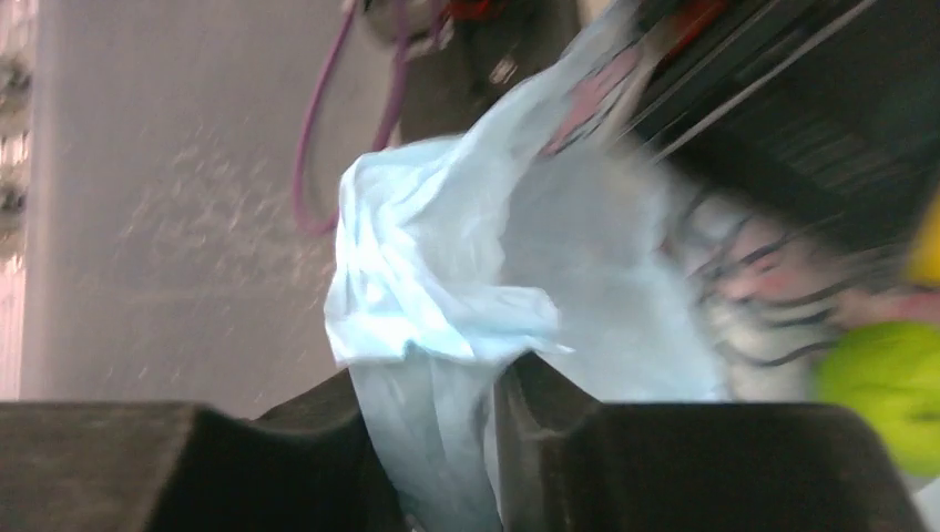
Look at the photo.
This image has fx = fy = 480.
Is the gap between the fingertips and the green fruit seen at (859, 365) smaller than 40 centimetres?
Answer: yes
